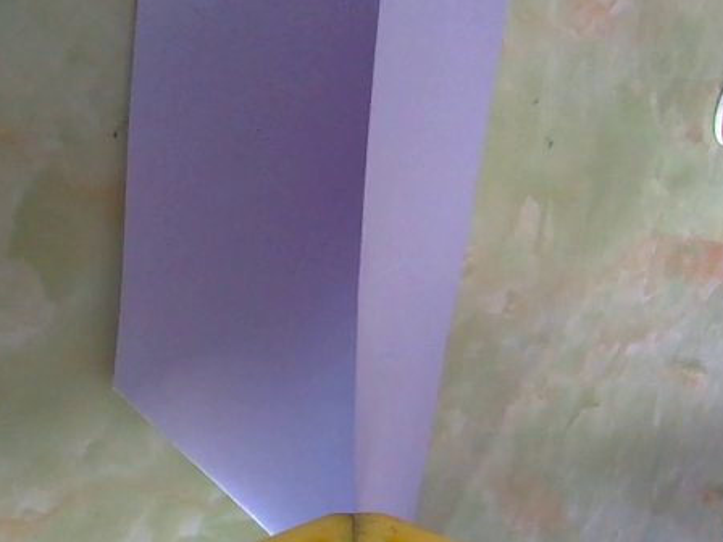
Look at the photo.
the spot at pixel column 504, row 452 distance from viewpoint: 22.4 centimeters
farther one between the spot at pixel column 494, row 228 and the spot at pixel column 118, row 355: The spot at pixel column 494, row 228
the spot at pixel column 412, row 531 z distance from camera: 8.2 centimeters
camera-to-spot at pixel column 549, row 71 distance: 19.0 centimeters
